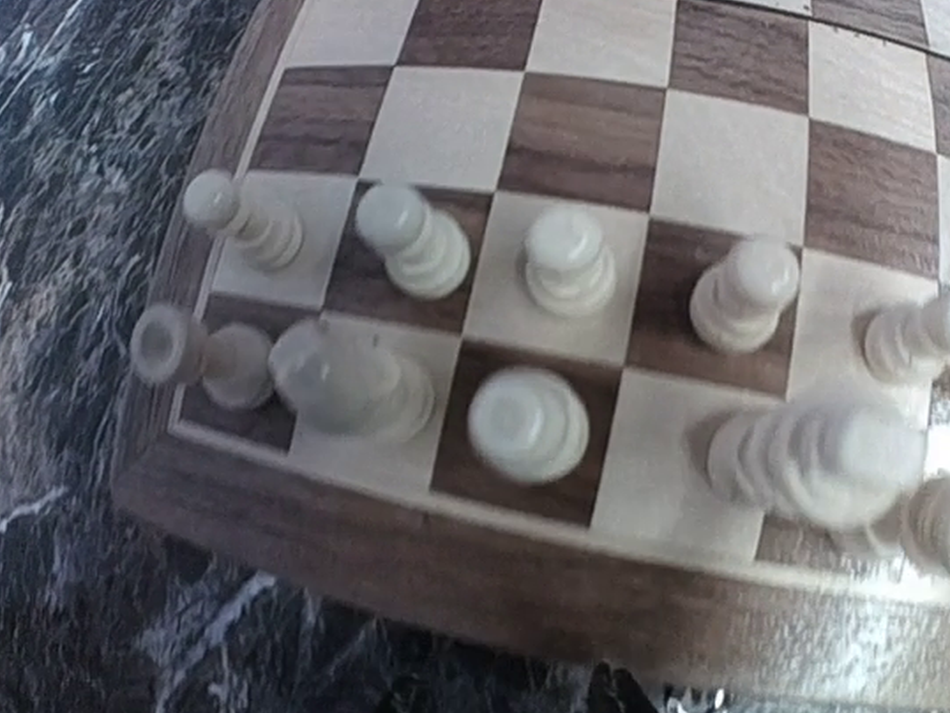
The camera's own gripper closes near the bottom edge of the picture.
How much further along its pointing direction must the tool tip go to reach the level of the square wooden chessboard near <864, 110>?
Looking down the gripper's axis, the fingertips are behind the square wooden chessboard near <864, 110> by 5.7 centimetres.

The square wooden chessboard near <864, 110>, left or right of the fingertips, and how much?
The lateral offset of the square wooden chessboard near <864, 110> from the gripper fingertips is 7.5 centimetres to the right.

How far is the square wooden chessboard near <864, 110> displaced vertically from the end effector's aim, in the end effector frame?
In tool coordinates, the vertical delta from the gripper's pointing axis to the square wooden chessboard near <864, 110> is 9.7 centimetres up.

